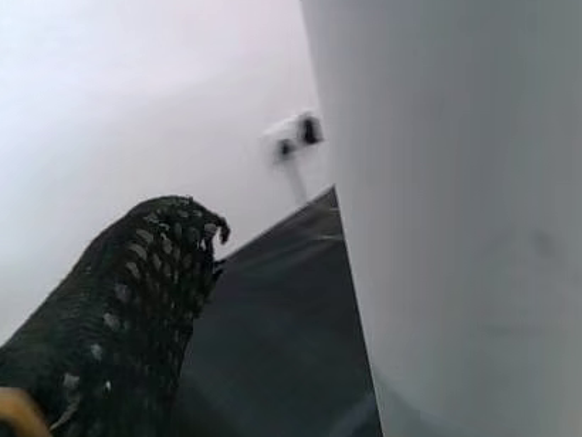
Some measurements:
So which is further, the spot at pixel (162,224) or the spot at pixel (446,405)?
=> the spot at pixel (162,224)
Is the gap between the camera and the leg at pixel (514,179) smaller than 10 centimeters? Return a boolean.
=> true
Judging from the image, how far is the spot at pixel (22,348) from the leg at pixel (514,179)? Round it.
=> 5 centimeters
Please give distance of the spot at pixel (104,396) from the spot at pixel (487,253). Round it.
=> 4 centimeters
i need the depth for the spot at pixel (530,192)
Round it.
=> 5 centimeters
